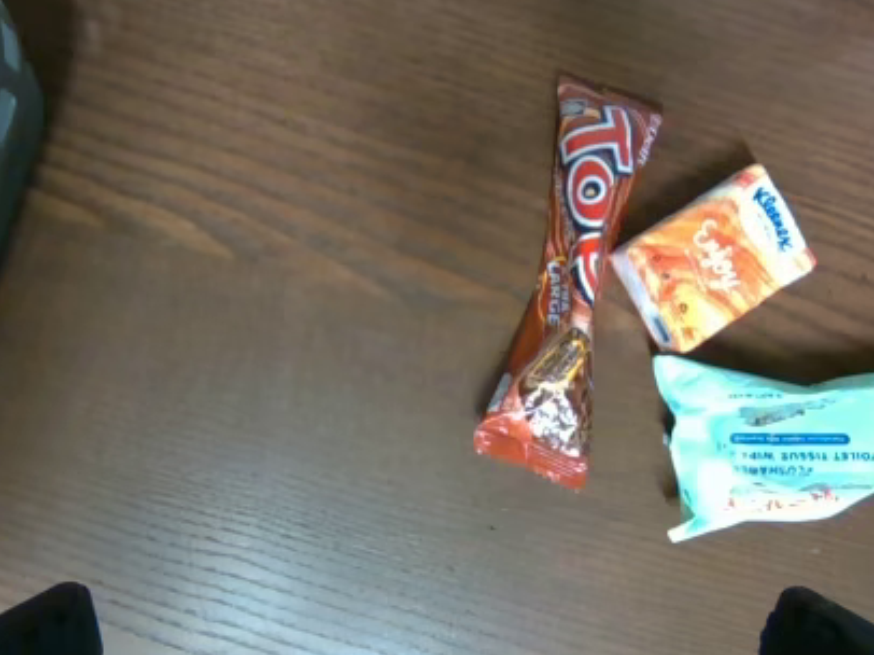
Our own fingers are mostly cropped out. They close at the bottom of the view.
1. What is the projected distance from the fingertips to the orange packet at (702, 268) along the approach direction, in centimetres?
22
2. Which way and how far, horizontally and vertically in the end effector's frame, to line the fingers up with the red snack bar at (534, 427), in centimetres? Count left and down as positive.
(-5, 8)
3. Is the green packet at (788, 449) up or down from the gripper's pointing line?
down
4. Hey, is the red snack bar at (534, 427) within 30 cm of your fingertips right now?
Yes
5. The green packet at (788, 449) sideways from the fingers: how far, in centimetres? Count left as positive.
-15
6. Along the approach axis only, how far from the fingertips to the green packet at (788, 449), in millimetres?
175
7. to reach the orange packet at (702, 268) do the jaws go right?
Yes
